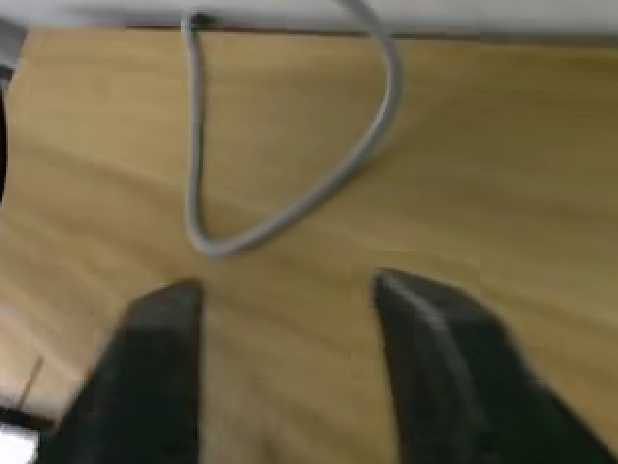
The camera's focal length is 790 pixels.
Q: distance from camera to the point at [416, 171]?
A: Looks like 0.371 m.
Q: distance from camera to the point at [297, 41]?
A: Looks like 0.447 m.
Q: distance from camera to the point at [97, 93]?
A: Looks like 0.604 m.
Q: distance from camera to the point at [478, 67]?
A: Looks like 0.362 m.
